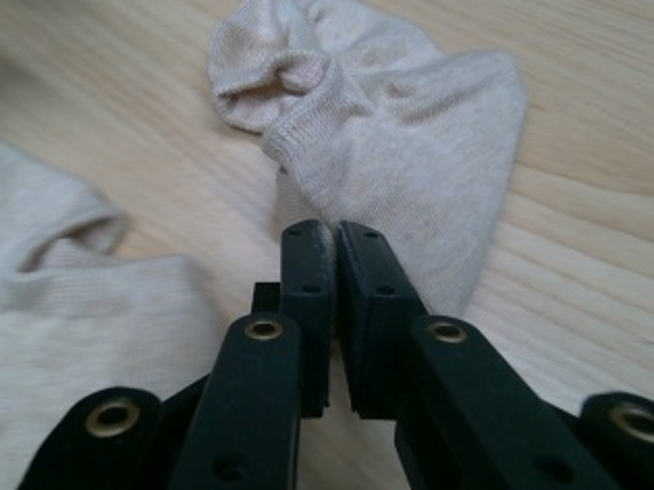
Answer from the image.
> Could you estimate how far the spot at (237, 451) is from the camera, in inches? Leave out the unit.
1.9
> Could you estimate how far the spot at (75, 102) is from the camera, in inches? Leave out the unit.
5.5
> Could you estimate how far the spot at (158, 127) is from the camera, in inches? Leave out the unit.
5.4
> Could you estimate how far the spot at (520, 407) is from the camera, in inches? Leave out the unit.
2.1
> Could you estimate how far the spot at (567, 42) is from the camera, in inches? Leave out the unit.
6.4
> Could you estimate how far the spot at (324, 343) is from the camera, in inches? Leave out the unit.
2.9
